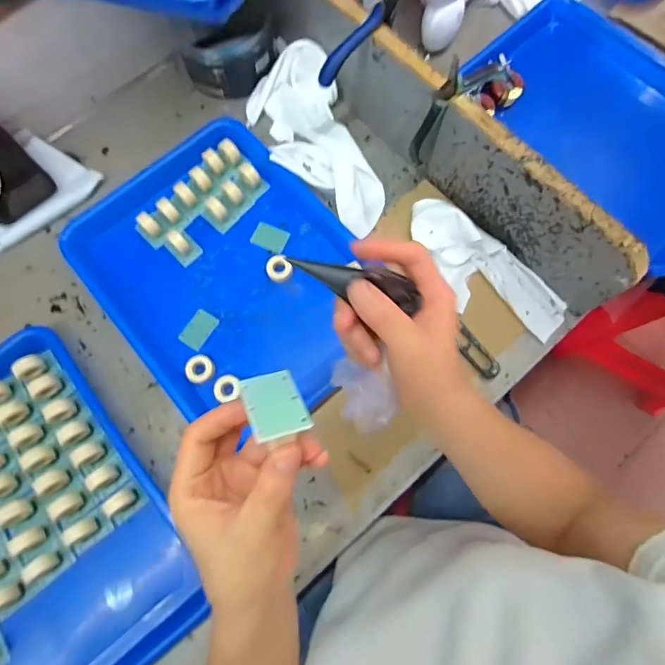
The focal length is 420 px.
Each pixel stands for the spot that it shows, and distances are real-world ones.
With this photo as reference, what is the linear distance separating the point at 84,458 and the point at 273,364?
19.9 cm

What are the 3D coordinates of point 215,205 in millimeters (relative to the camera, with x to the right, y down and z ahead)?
(-130, -141, 471)

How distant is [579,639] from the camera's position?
20.9 cm

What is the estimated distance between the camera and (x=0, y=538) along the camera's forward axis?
0.410m

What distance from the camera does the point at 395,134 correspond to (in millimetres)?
498

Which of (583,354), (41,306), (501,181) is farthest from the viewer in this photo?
(583,354)

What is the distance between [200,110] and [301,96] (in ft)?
0.446

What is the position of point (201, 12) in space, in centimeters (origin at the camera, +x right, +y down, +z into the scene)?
(-11.9, -29.2, 38.7)

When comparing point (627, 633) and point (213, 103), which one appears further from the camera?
point (213, 103)

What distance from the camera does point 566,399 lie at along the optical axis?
1064mm

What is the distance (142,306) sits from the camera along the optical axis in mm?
456

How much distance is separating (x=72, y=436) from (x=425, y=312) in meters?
0.369

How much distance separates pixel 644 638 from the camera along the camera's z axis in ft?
0.655

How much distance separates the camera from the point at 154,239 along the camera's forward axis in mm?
484

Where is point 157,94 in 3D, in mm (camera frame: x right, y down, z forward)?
(-226, -307, 547)

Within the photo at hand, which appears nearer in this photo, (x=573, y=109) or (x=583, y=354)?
(x=573, y=109)

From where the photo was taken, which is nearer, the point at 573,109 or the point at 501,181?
the point at 501,181

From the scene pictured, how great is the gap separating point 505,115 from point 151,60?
1.486ft

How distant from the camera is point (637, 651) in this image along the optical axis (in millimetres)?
197

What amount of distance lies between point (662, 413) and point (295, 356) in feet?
3.772

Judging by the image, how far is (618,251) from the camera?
1.152 feet

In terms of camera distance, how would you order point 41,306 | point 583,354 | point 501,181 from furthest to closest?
1. point 583,354
2. point 41,306
3. point 501,181

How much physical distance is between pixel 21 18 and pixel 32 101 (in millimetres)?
80
